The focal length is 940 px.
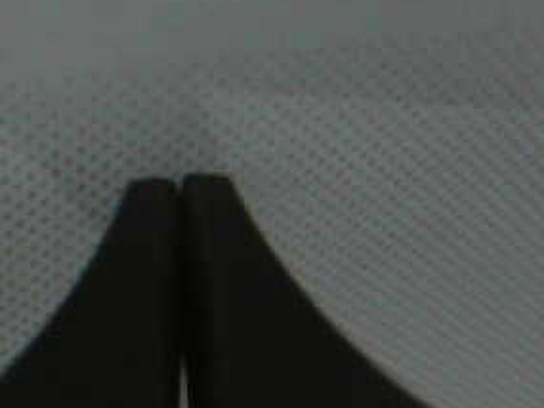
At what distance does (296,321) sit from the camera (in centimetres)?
8.7

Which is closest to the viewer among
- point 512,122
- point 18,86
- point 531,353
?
point 18,86

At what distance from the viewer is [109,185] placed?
13.0 cm

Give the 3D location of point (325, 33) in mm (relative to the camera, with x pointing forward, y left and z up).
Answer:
(129, -7, 23)

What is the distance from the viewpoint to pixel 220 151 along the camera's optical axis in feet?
0.439

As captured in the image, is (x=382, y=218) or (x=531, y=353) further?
(x=531, y=353)

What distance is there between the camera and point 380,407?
7.4cm

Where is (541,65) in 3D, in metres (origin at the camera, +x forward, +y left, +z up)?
(0.145, -0.040, 0.021)

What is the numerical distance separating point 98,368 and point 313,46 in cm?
6.5

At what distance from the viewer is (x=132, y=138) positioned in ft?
0.419

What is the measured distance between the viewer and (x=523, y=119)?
5.87 inches

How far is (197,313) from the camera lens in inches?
3.88

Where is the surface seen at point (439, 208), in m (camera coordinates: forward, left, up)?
(0.153, -0.026, 0.000)

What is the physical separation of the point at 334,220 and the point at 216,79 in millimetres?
33

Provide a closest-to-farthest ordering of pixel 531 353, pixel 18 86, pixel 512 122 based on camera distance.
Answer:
pixel 18 86
pixel 512 122
pixel 531 353

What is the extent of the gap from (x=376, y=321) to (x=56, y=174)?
62mm

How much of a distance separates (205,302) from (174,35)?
4.2 centimetres

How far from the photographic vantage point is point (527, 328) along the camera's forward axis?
174 mm

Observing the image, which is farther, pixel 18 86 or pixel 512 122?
pixel 512 122

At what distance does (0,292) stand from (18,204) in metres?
0.014

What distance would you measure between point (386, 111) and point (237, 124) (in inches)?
0.90

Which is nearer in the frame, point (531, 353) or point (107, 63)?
point (107, 63)

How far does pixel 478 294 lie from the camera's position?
166mm
